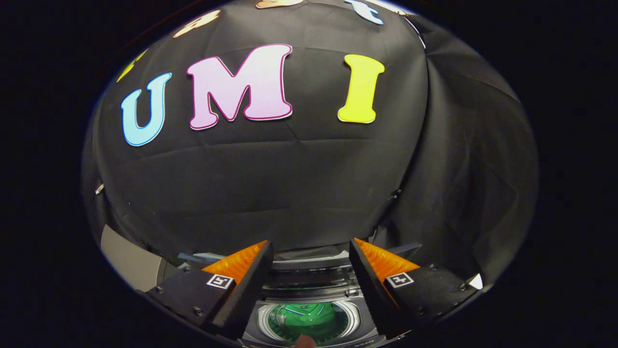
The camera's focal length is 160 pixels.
Q: In the actual world, the point at x=278, y=204 is how far from the point at x=274, y=127?
a. 35.9 centimeters
b. 59.3 centimeters
c. 21.8 centimeters
d. 13.2 centimeters
A: a.
Q: Can you tell how far the point at x=413, y=232 is from the camera?
a. 31.2 centimeters
b. 14.9 centimeters
c. 65.4 centimeters
A: c.
Q: Is the gap between the camera and the point at x=391, y=122 smaller than 30 centimeters?
a. Yes
b. No
A: b.
Q: Compare the depth of the point at x=278, y=204 and the point at x=386, y=211. Which is farther?
a. the point at x=278, y=204
b. the point at x=386, y=211
A: b.
